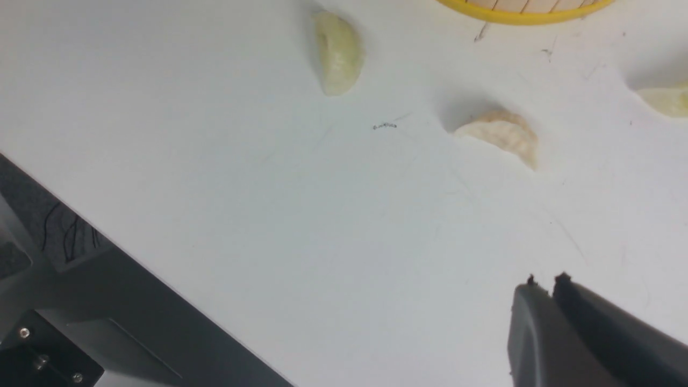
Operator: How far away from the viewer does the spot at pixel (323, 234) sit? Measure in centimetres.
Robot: 33.9 centimetres
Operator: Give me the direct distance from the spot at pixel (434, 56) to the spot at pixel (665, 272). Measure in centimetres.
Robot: 21.1 centimetres
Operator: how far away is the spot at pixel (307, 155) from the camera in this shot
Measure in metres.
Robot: 0.343 metres
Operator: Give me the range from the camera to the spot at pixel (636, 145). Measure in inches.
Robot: 12.9 inches
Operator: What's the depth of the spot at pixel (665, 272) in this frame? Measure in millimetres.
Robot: 321 millimetres
